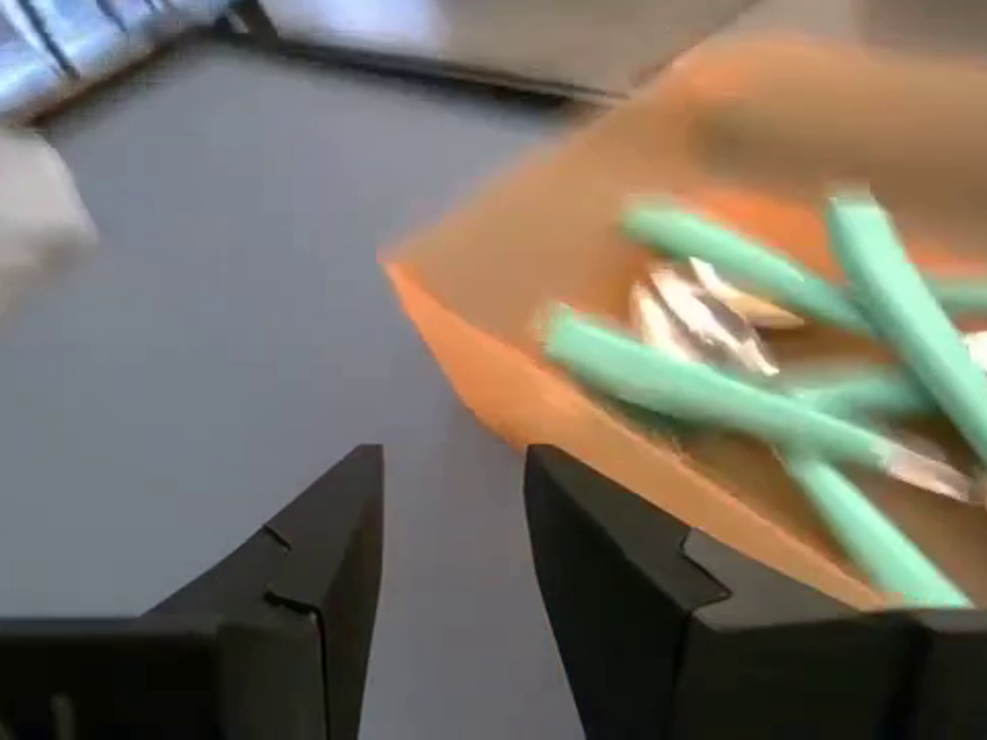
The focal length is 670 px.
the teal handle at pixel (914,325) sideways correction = Right by 0.142 m.
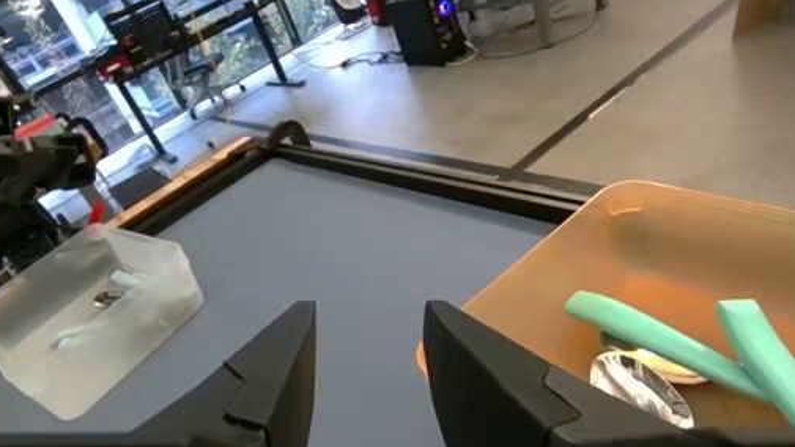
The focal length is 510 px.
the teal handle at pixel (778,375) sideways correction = Right by 0.189 m.
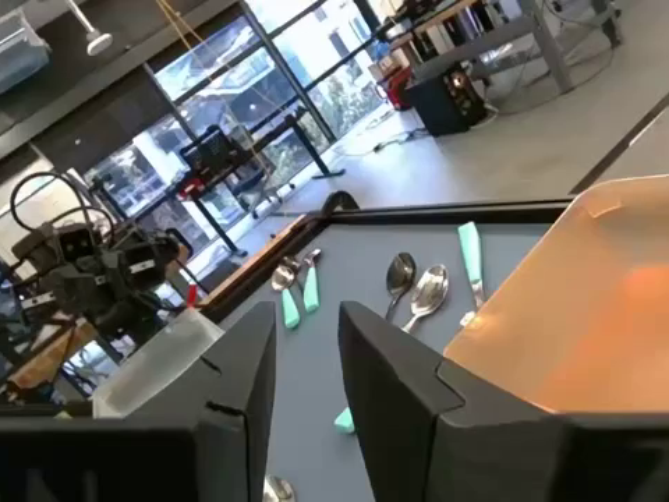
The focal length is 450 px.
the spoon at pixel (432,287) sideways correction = Right by 0.139 m.
